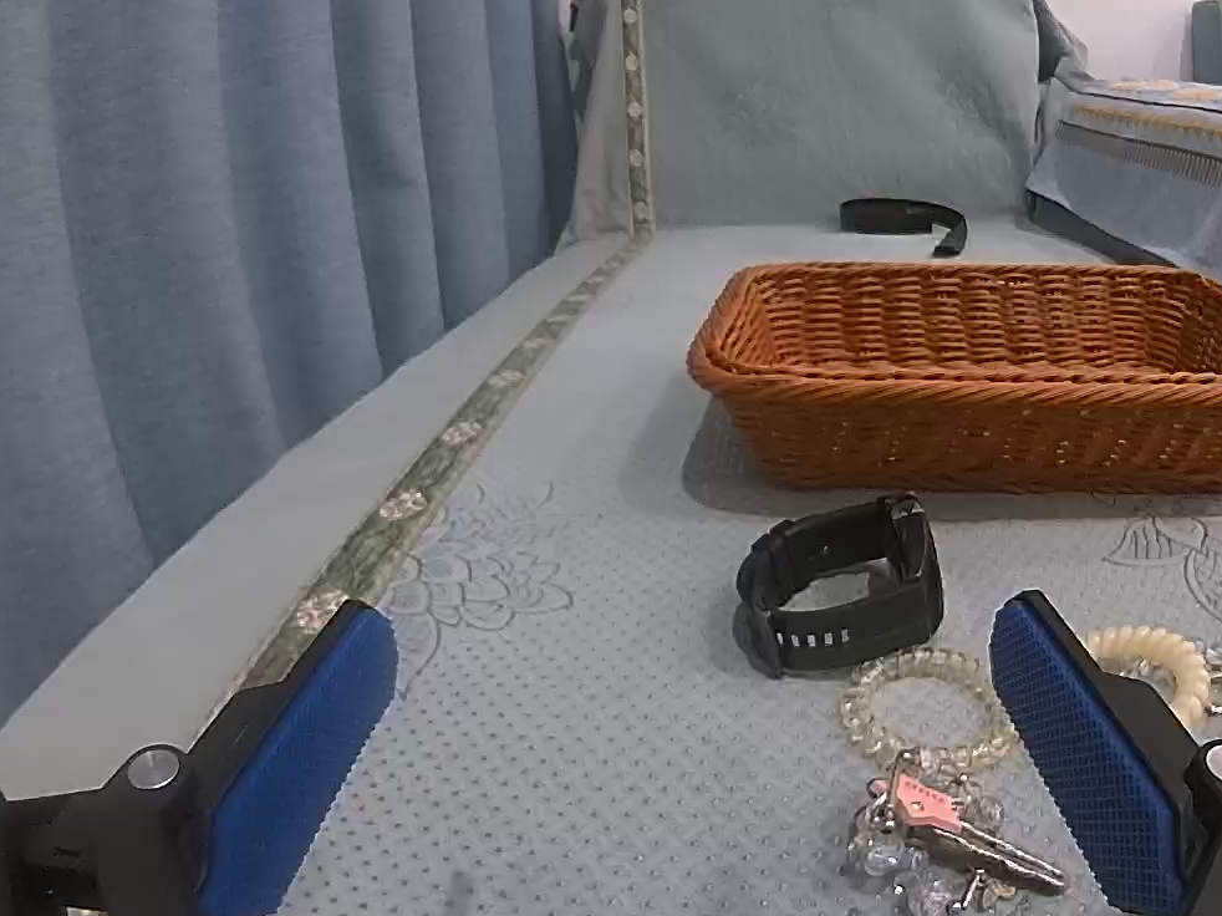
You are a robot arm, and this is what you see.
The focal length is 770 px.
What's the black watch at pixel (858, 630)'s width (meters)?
0.061 m
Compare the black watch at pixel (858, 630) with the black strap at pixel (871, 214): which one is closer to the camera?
the black watch
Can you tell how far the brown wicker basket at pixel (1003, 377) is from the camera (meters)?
0.269 m
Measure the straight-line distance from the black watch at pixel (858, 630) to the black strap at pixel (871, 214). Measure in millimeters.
939 mm
